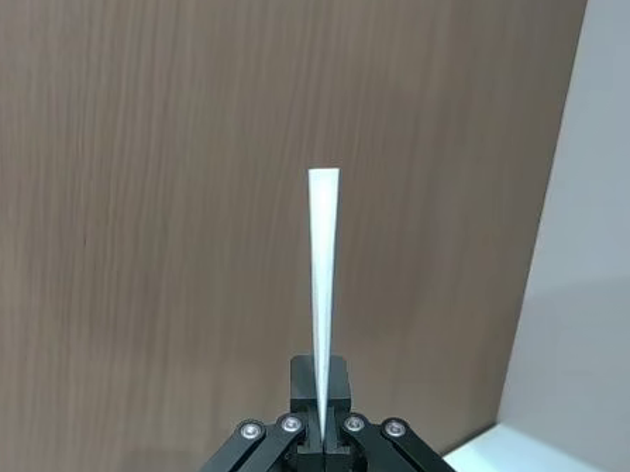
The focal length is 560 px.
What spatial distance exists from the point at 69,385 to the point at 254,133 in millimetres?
184

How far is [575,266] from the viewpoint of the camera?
62.9cm

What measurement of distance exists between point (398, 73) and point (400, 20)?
39 mm

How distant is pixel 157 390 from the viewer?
1.144ft

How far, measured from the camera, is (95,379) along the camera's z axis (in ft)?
1.026

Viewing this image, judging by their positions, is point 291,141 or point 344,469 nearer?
point 344,469

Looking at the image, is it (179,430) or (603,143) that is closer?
(179,430)

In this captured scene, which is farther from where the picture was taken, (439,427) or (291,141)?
(439,427)

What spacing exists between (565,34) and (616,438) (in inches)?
17.61

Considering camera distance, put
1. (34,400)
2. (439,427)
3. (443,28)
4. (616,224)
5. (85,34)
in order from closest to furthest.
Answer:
(85,34) → (34,400) → (443,28) → (616,224) → (439,427)

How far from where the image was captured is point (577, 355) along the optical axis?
64.2 cm

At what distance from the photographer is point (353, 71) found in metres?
0.398

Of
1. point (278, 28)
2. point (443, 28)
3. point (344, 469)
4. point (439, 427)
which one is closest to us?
point (344, 469)

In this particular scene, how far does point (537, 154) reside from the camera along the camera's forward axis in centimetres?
65.5

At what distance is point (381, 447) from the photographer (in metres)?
0.148

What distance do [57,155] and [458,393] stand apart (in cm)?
57.4

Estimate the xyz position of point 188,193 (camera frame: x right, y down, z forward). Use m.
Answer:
(-0.075, -0.025, 0.325)

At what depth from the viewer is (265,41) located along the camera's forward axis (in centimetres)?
33.6

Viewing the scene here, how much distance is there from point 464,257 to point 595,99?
0.219m

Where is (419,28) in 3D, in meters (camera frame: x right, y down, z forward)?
(0.081, -0.161, 0.436)

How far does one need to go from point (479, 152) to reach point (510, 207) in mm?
121

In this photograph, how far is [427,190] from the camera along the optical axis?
510mm

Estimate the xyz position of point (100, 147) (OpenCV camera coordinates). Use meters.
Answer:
(-0.109, -0.045, 0.278)
